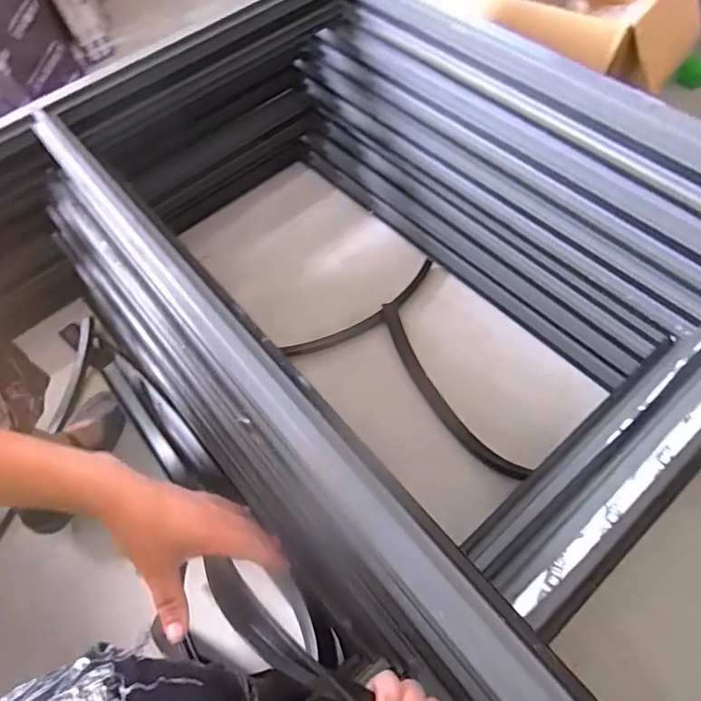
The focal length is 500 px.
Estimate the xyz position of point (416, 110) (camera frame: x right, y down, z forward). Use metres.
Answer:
(0.119, -0.437, 0.917)

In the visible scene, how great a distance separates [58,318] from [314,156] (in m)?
0.655

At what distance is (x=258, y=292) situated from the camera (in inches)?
40.54

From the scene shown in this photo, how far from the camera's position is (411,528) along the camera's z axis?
1.413 feet

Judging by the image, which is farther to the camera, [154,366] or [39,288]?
[39,288]

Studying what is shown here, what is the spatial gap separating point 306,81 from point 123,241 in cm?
65.4

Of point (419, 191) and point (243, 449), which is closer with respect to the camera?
point (243, 449)

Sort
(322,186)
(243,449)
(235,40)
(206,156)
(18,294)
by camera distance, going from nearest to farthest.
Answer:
(243,449) → (235,40) → (18,294) → (206,156) → (322,186)

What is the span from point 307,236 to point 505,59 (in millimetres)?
521

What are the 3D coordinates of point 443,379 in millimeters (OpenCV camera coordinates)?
(166, 51, 905)

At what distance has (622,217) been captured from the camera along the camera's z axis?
72.3 cm

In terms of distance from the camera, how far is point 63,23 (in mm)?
1431

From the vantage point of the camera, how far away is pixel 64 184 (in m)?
0.762

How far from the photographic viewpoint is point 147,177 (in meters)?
1.002

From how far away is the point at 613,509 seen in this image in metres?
0.465

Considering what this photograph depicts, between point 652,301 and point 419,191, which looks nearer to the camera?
point 652,301

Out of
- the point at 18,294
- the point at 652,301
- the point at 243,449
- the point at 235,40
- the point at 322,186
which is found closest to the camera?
the point at 243,449

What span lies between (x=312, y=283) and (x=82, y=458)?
0.694 meters

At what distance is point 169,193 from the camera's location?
1.045m

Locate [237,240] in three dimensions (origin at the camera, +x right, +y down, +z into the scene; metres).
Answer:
(-0.247, -0.241, 1.106)

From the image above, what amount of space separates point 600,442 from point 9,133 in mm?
905

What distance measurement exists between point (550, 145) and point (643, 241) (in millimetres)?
200

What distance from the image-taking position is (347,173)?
114.9 cm
